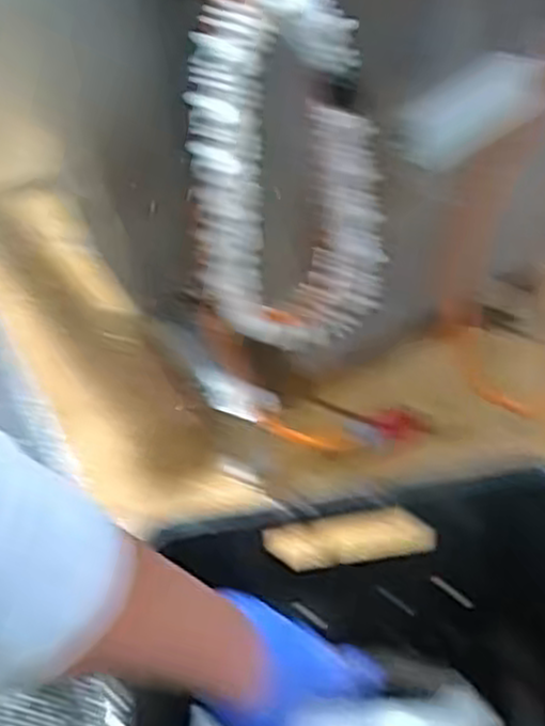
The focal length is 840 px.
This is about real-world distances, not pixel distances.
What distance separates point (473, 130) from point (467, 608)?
2.611 ft

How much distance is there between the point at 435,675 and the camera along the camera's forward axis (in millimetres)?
781

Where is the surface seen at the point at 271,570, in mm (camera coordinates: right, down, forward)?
(0, 188, 802)

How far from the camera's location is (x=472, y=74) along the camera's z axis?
1194 mm

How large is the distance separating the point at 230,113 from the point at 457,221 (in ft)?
2.39

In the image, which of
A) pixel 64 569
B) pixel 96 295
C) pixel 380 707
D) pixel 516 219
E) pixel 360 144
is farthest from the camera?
pixel 96 295

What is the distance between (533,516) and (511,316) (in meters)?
1.14

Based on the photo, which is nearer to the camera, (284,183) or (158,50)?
(284,183)

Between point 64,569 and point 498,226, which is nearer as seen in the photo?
point 64,569

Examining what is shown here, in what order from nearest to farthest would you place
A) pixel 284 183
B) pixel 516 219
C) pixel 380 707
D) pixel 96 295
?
pixel 380 707
pixel 284 183
pixel 516 219
pixel 96 295

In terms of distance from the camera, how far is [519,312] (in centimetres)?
173.3

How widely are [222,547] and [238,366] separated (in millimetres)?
954

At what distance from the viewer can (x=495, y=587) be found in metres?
0.73

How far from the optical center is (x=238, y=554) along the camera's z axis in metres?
0.80

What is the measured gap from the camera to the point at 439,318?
1738 mm

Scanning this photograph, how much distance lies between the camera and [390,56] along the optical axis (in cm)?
136.6

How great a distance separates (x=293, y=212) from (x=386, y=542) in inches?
18.77

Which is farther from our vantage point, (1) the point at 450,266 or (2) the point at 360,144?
(1) the point at 450,266

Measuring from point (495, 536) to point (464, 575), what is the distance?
5.4 cm

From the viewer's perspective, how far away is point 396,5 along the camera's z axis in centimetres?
122.2

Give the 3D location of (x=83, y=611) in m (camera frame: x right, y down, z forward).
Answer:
(-0.092, 0.120, 0.429)

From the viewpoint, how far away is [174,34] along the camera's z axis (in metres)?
1.26

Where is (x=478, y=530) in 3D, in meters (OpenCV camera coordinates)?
(0.171, 0.137, 0.717)
